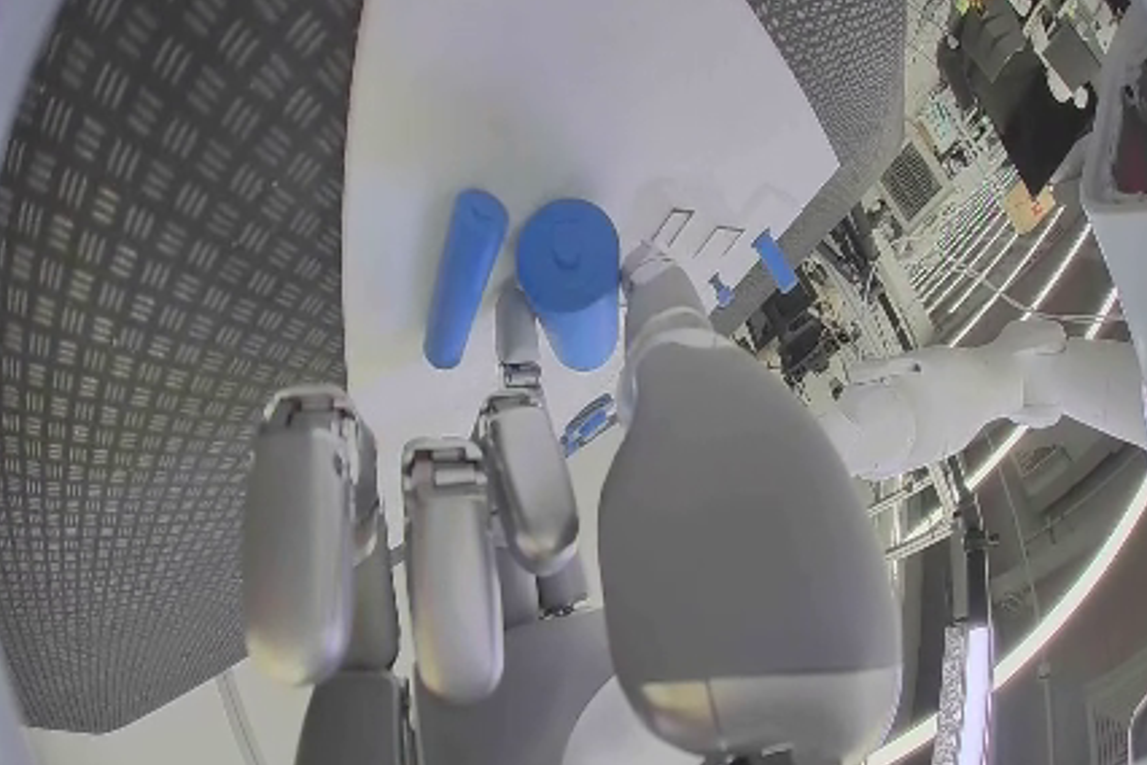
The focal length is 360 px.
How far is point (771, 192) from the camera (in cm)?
22.6
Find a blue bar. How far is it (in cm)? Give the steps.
Position in the image: (461, 278)
Edges: (441, 368), (487, 194)
Apparent size = √((487 - 441)² + (368 - 194)²) = 180 px
True size ≈ 4.9 cm
Depth = focal length × true size / apparent size = 360 × 4.9 / 180 = 9.8 cm
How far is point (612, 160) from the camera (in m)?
0.113
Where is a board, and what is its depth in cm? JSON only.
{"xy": [504, 52], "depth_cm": 6.4}
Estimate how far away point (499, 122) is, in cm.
7.8
